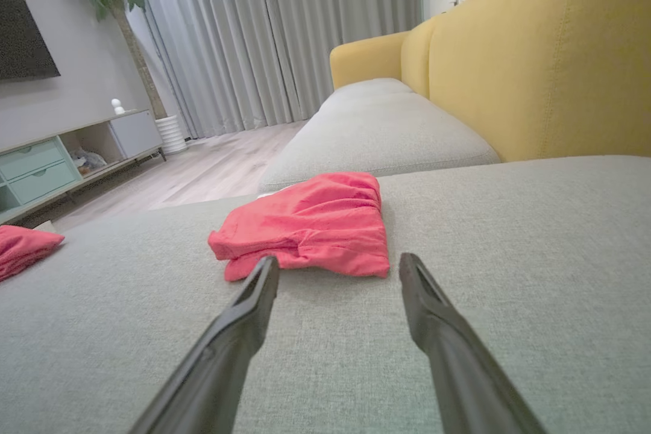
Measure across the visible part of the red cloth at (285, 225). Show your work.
Physical size ≈ 15.8 cm
Endpoints: (221, 227), (383, 224)
Apparent size = √((383 - 221)² + (227 - 224)²) = 162 px
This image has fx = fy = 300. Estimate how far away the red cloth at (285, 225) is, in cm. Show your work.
Depth = focal length · physical size / apparent size = 300 · 15.8 / 162 = 29.3 cm
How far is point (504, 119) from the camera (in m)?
0.631
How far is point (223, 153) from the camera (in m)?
2.776
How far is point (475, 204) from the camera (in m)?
0.322
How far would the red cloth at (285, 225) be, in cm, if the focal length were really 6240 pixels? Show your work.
Depth = focal length · physical size / apparent size = 6240 · 15.8 / 162 = 608.6 cm
